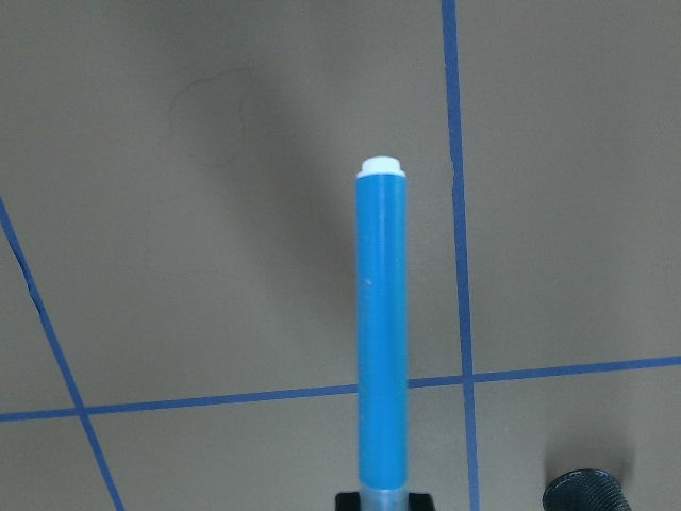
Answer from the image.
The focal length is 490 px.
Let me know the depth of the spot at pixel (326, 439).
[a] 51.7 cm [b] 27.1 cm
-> [a] 51.7 cm
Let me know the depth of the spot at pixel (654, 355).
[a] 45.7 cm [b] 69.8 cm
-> [a] 45.7 cm
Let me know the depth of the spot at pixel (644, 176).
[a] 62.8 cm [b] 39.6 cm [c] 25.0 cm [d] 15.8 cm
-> [b] 39.6 cm
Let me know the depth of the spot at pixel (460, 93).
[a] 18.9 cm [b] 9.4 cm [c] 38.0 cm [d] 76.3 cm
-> [c] 38.0 cm
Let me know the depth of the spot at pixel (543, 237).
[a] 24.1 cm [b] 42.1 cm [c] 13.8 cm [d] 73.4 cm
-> [b] 42.1 cm
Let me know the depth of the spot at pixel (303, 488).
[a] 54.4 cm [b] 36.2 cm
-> [a] 54.4 cm
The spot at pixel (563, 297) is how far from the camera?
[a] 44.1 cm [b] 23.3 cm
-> [a] 44.1 cm
